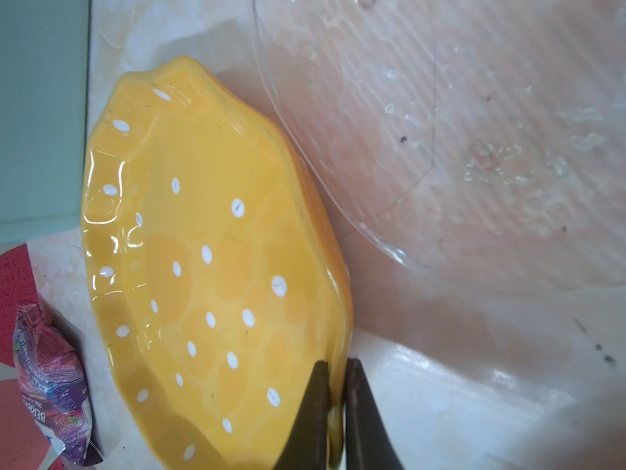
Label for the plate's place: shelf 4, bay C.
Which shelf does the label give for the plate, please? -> Shelf 4
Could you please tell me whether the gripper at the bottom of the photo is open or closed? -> The gripper looks closed on the rim of the yellow plate.
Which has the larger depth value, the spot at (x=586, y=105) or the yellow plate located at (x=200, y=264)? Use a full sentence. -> In this photo, of the spot at (x=586, y=105) and the yellow plate located at (x=200, y=264), the more distant one is the yellow plate located at (x=200, y=264).
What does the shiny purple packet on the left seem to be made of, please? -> Thin plastic film
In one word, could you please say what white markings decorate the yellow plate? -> Dots
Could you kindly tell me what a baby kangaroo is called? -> A baby kangaroo is called a joey.
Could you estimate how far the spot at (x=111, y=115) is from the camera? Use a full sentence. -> Measured from the camera, the spot at (x=111, y=115) is 5.7 in away.
